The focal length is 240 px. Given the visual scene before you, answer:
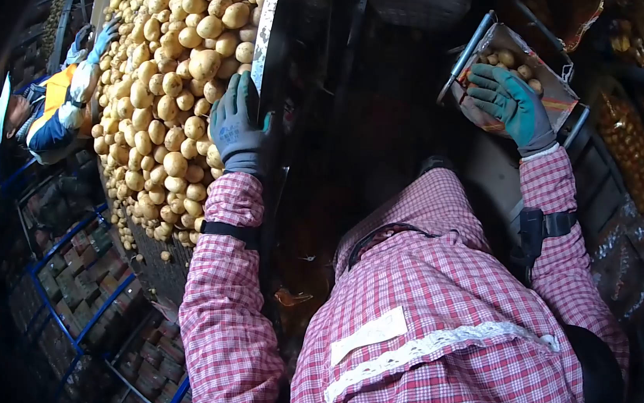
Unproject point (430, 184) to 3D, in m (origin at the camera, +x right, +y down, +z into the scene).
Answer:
(0.297, -0.048, 0.610)

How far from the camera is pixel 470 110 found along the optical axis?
0.51 m

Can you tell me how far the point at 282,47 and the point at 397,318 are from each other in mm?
440

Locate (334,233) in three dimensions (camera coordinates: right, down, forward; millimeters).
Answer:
(57, 148, 1106)

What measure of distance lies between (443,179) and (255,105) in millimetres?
508

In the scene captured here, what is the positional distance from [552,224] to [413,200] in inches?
15.94

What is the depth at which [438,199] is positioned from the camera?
55.5cm

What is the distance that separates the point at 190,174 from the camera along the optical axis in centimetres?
47.6

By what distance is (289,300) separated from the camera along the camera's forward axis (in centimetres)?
102.9

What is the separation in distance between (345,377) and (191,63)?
48.2 centimetres

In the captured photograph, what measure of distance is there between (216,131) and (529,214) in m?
0.49

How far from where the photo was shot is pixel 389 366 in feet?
0.38

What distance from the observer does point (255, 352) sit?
20.7 centimetres

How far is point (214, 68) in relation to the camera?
0.34 metres

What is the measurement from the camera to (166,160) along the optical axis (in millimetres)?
430

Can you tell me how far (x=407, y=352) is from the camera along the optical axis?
116 millimetres

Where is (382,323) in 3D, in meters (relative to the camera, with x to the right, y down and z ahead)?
(0.042, 0.087, 0.152)
